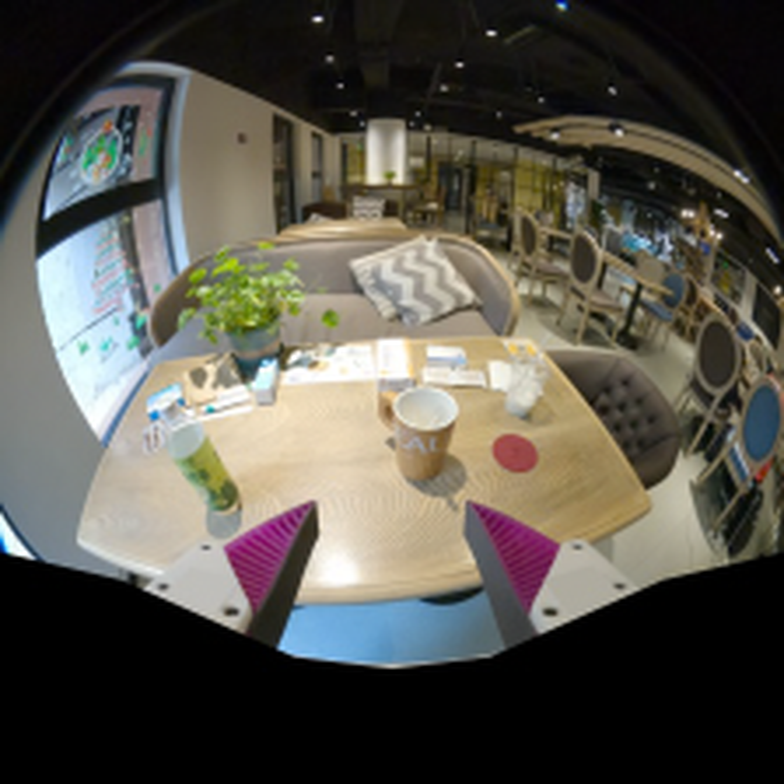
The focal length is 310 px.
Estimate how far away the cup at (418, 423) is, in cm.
48.1
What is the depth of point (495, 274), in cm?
133.1
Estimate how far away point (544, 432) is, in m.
0.56
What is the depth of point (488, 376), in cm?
70.4
